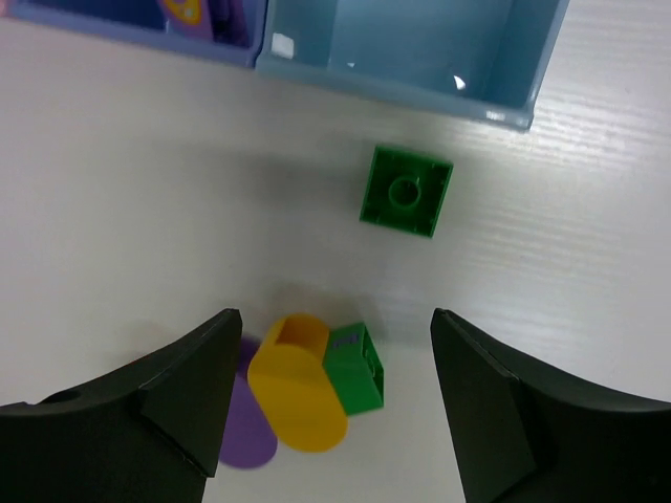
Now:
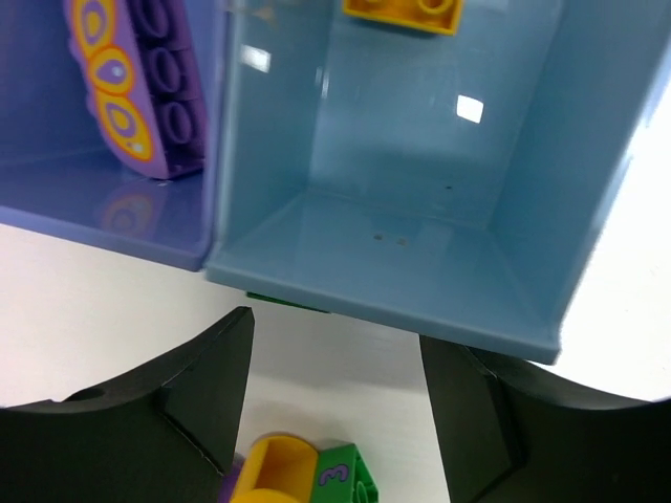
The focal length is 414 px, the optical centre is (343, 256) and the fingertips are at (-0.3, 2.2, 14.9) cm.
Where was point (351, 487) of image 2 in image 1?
[361, 349]
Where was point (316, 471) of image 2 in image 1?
[328, 342]
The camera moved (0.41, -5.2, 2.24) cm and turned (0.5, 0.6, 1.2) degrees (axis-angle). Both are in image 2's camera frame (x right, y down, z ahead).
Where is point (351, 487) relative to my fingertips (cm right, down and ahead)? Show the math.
Match in image 1: (361, 349)
Lens distortion: small
With the camera's turn undone = (361, 349) rotated by (-0.5, -0.6, -1.2) degrees = (359, 352)
Disparity in y = 352 - 487 = -135 px
Pixels from centre = 352 - 256 = 96 px
Depth = (focal length × move down - pixels from centre × move ahead) / disparity = (414 × (-5.2) - 96 × 2.24) / (-135) = (-2152.8 - 215.04) / (-135) = -2367.84 / (-135) = 17.5 cm
Right of the camera = (x - centre x) × depth / focal length = (351 - 343) × 17.5 / 414 = 0.3 cm
Down from the camera = (y - centre y) × depth / focal length = (487 - 256) × 17.5 / 414 = 9.8 cm
From the fingertips = (right, down, depth) - fingertips = (0.3, 9.8, 17.5) - (-0.3, 2.2, 14.9) = (0.6, 7.6, 2.6) cm
Would closing now pinch that exact spot? no
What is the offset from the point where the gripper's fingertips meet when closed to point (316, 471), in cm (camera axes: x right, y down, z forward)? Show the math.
Match in image 1: (328, 342)
Lens distortion: small
With the camera's turn undone = (328, 342) rotated by (-0.5, -0.6, -1.2) degrees = (325, 346)
Disparity in y = 346 - 471 = -125 px
Pixels from centre = 346 - 256 = 90 px
Depth = (focal length × move down - pixels from centre × move ahead) / disparity = (414 × (-5.2) - 90 × 2.24) / (-125) = (-2152.8 - 201.6) / (-125) = -2354.4 / (-125) = 18.8 cm
Right of the camera = (x - centre x) × depth / focal length = (316 - 343) × 18.8 / 414 = -1.2 cm
Down from the camera = (y - centre y) × depth / focal length = (471 - 256) × 18.8 / 414 = 9.8 cm
From the fingertips = (right, down, depth) - fingertips = (-1.2, 9.8, 18.8) - (-0.3, 2.2, 14.9) = (-0.9, 7.6, 3.9) cm
Would closing now pinch that exact spot? no
